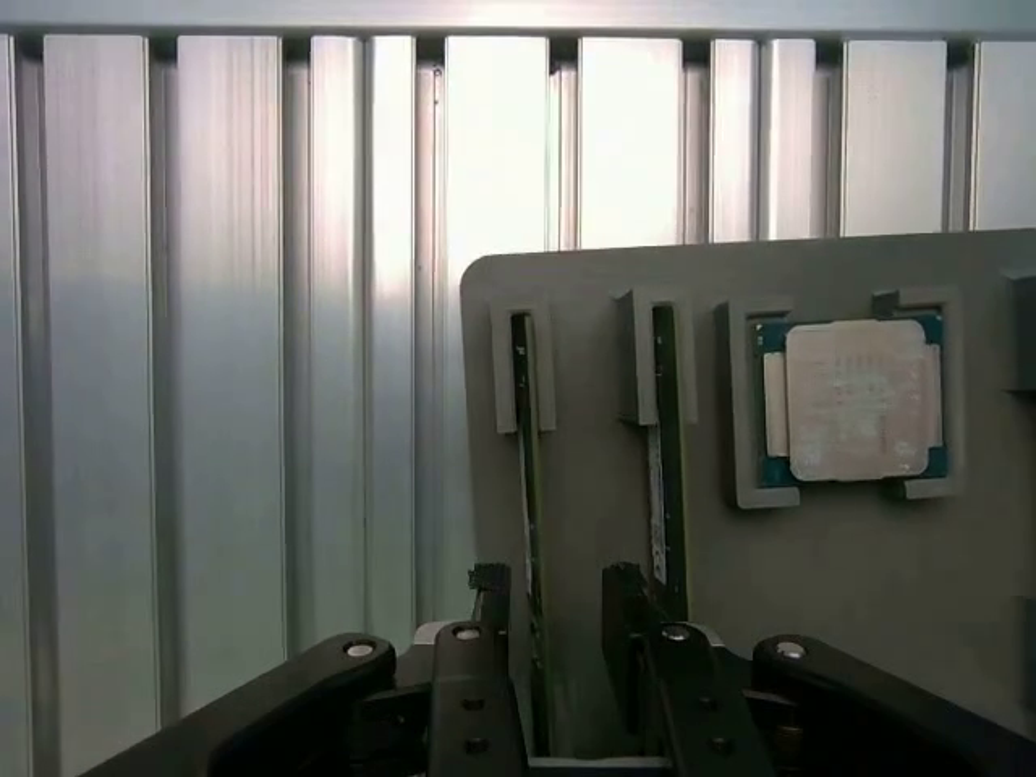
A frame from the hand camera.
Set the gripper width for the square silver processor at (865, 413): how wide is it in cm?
4.3 cm or so.
